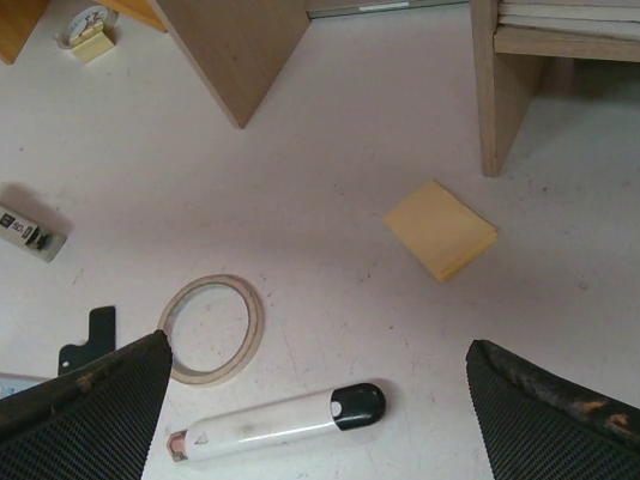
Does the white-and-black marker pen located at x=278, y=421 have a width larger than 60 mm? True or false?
False.
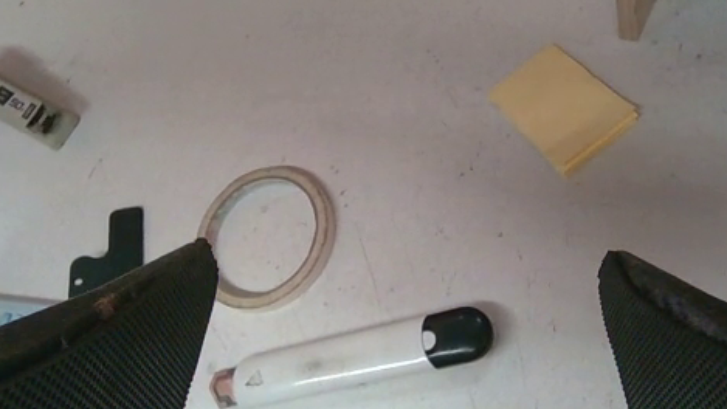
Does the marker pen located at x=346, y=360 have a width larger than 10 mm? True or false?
True.
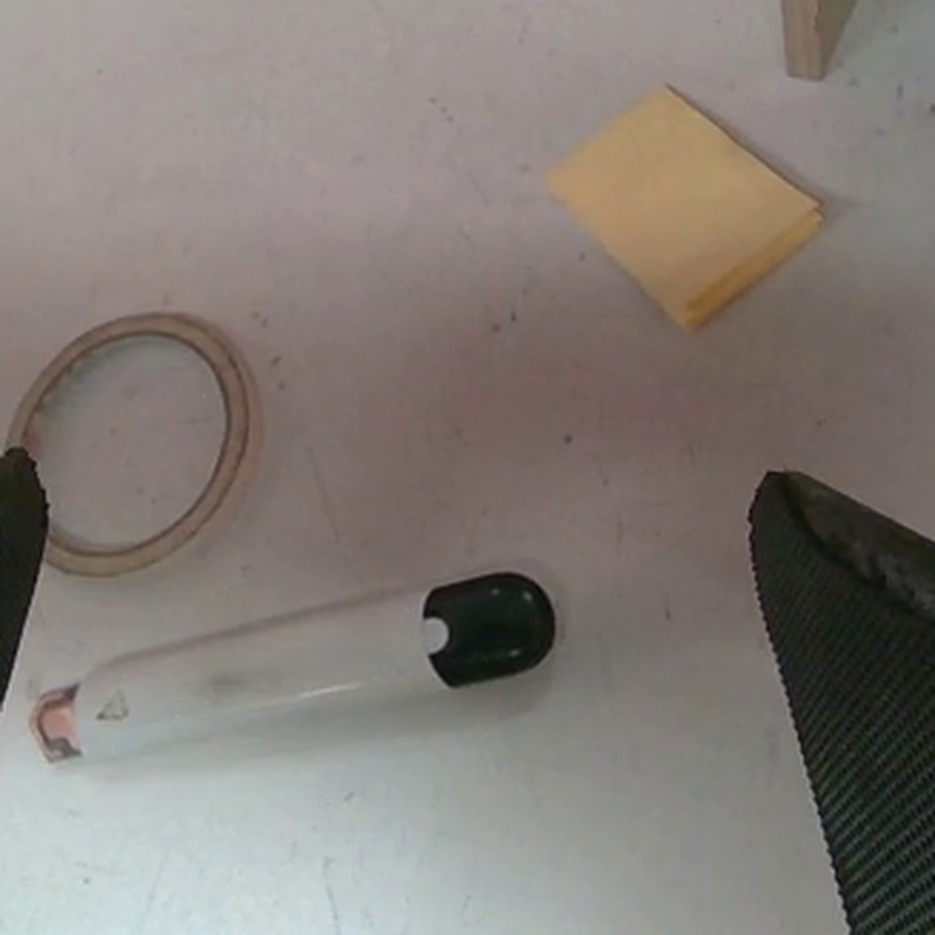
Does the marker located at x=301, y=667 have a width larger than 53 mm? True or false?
False.
